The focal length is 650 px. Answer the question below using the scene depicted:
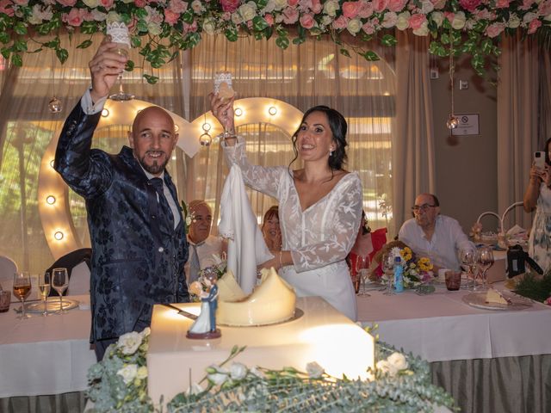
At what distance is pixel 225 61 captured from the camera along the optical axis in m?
7.20

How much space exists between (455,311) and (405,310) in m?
0.25

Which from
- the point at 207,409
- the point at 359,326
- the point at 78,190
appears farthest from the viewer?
the point at 78,190

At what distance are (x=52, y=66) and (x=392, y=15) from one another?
502cm

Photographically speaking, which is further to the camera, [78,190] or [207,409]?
[78,190]

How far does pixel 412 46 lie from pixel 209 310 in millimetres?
6402

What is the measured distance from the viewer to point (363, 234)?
15.9 ft

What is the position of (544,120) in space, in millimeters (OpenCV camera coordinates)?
(3125, -1005, 7500)

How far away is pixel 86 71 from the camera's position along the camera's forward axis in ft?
23.1

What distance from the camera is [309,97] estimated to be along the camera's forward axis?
736cm

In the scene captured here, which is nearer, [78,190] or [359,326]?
[359,326]

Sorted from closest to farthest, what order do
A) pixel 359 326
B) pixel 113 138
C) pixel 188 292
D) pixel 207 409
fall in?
pixel 207 409 < pixel 359 326 < pixel 188 292 < pixel 113 138

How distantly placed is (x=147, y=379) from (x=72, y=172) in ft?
3.62

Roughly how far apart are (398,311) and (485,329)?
1.42 feet

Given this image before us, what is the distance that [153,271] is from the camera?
8.42ft

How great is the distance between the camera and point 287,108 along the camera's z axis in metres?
6.23

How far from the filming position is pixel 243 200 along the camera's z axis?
2.37m

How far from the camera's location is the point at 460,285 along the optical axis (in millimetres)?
3807

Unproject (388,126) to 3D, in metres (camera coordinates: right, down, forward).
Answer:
(1.32, -0.94, 7.54)

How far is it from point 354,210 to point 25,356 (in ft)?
5.26

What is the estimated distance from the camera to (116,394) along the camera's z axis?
5.09ft

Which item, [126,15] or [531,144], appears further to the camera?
[531,144]

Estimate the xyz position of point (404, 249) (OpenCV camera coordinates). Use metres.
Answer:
(0.79, 0.27, 3.94)
